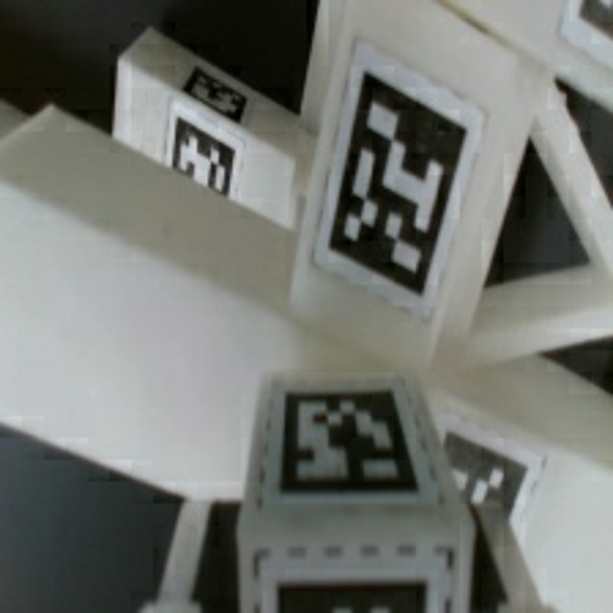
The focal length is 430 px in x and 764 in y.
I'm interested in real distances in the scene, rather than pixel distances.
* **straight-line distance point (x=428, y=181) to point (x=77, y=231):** 6 cm
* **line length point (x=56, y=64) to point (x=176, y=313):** 12 cm
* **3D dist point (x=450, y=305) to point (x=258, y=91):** 10 cm
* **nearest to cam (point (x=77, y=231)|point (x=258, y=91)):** Point (x=77, y=231)
